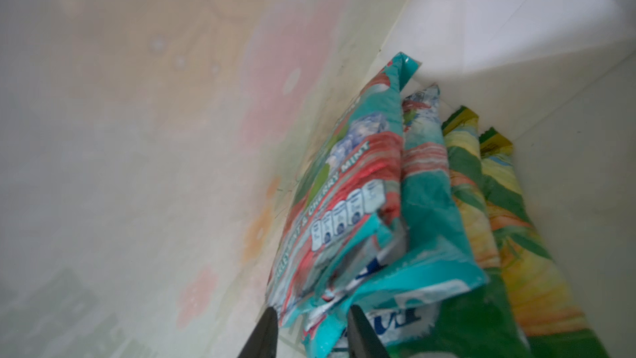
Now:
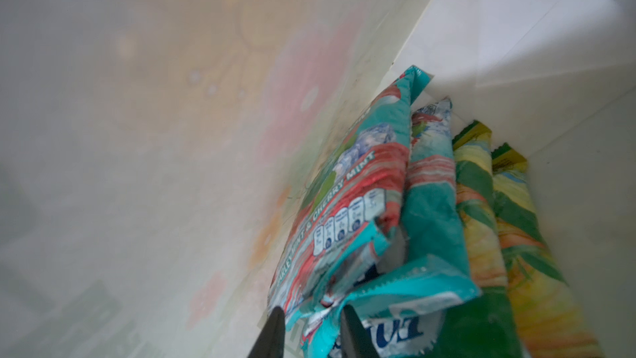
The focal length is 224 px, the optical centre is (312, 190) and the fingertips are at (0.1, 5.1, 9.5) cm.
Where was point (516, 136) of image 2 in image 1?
[501, 120]
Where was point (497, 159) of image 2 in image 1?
[484, 143]
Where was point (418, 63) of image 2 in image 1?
[406, 50]
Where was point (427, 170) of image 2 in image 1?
[421, 159]
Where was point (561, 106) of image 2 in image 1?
[544, 89]
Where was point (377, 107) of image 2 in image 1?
[368, 96]
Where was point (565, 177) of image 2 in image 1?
[548, 158]
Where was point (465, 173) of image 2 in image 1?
[455, 159]
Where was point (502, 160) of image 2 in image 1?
[489, 144]
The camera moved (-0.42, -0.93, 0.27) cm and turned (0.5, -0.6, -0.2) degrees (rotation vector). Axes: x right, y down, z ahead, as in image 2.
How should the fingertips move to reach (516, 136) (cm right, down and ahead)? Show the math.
Match in image 1: (501, 120)
Lens distortion: small, but non-square pixels can throw off triangulation
Depth by eye ≈ 15.4 cm
Right of the camera ≈ 14.1 cm
Down from the camera ≈ -3.5 cm
Offset = (right, down, depth) − fingertips = (14.1, -3.5, 15.4) − (0.1, 5.1, 9.5) = (14.0, -8.6, 5.9) cm
Between the fingers? no
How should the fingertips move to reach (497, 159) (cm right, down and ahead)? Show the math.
Match in image 1: (484, 143)
Lens distortion: small, but non-square pixels can throw off triangulation
Depth by eye ≈ 15.8 cm
Right of the camera = (x − centre x) × depth ÷ focal length = (497 − 312) × 15.8 ÷ 224 = 13.0 cm
Down from the camera = (y − centre y) × depth ÷ focal length = (159 − 190) × 15.8 ÷ 224 = -2.2 cm
Offset = (right, down, depth) − fingertips = (13.0, -2.2, 15.8) − (0.1, 5.1, 9.5) = (12.9, -7.3, 6.3) cm
Between the fingers? no
